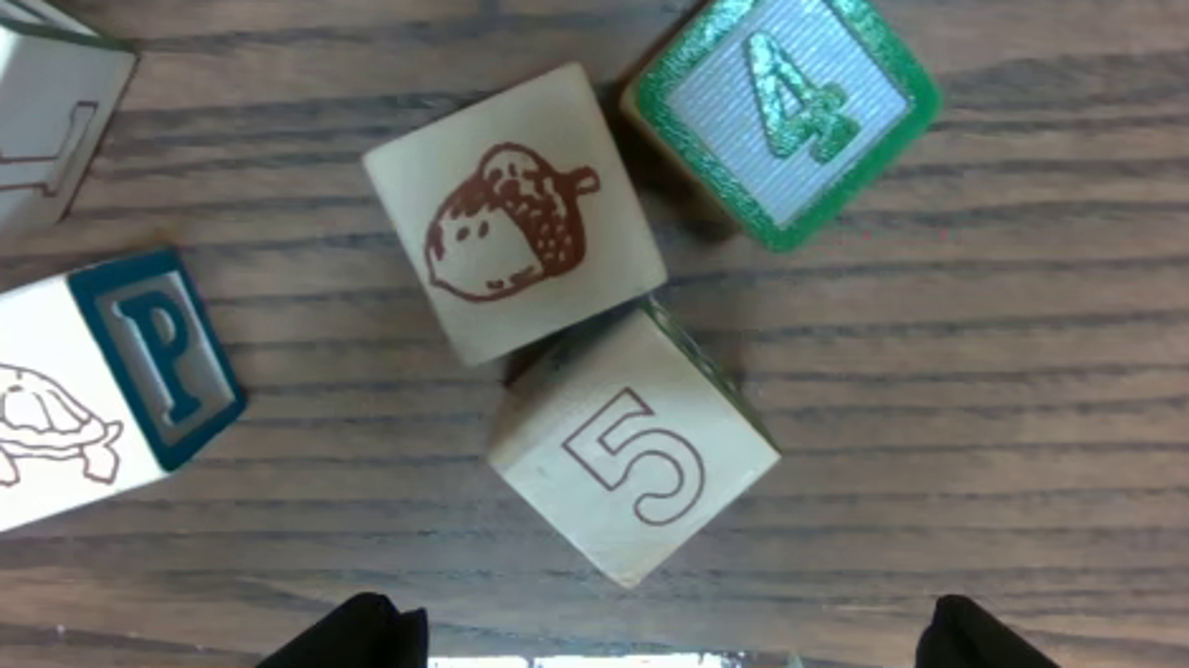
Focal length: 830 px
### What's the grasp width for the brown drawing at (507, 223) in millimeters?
About 19 millimeters

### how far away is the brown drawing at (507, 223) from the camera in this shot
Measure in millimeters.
About 104 millimeters

